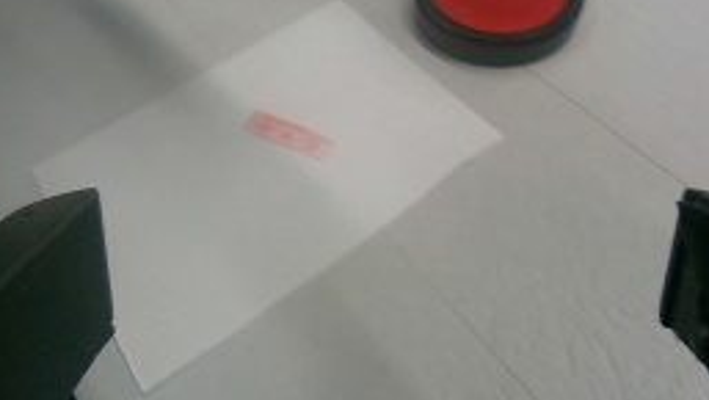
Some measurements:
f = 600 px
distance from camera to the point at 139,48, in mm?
258 millimetres.
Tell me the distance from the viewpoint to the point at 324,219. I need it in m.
0.21 metres.
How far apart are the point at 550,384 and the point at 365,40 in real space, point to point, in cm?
15 centimetres.
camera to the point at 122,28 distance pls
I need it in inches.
10 inches.
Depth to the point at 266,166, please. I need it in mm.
222 millimetres.
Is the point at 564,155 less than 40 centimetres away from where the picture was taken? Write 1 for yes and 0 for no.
1
